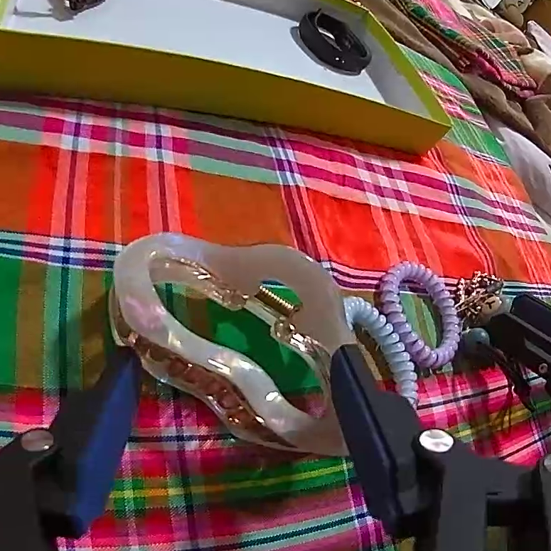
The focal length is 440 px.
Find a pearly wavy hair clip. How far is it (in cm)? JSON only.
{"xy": [222, 377], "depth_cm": 11.5}
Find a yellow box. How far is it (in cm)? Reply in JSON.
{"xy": [183, 5], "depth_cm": 26.9}
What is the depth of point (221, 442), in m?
0.129
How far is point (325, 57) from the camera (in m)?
0.294
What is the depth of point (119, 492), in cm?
10.8
